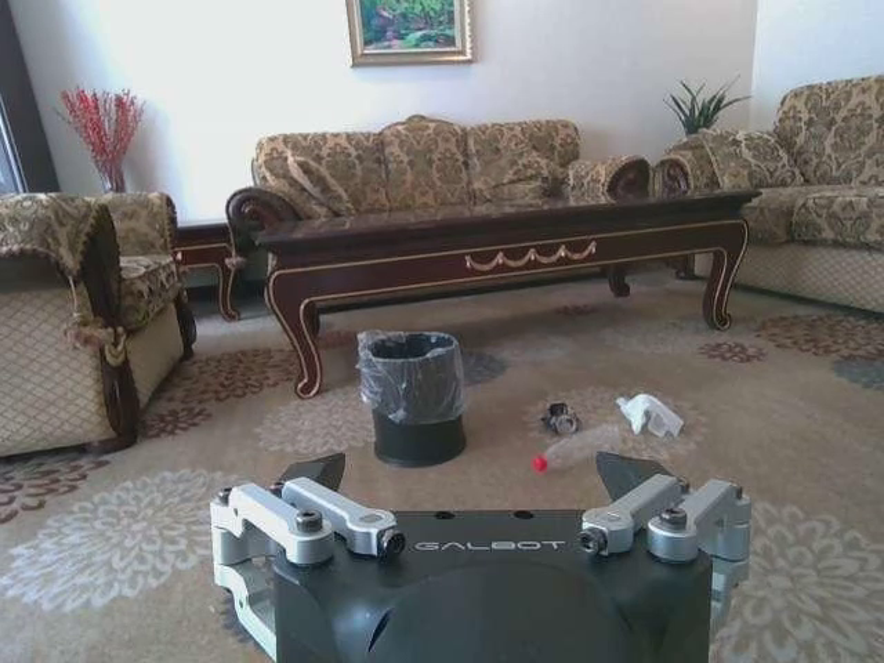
Looking at the curved table leg @ <296, 311> and the bottle @ <575, 449>, the camera sits closer to the bottle.
The breadth of the black trash bin @ <412, 372> is about 0.22 m.
The object referred to as the black trash bin @ <412, 372> is roughly 0.33 m long.
